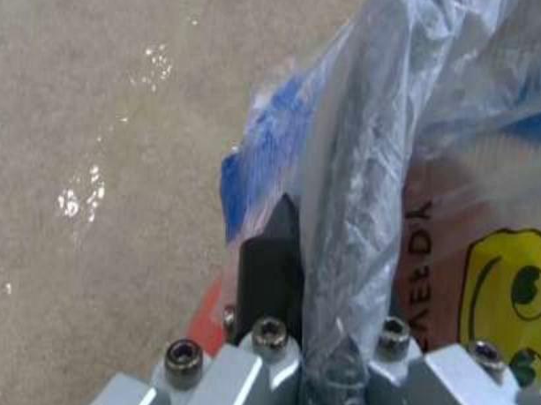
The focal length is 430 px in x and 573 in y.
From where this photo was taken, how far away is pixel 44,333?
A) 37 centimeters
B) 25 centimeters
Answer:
A) 37 centimeters
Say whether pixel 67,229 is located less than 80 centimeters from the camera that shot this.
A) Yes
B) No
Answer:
A) Yes
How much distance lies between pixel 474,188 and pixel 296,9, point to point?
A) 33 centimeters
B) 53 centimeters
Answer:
B) 53 centimeters
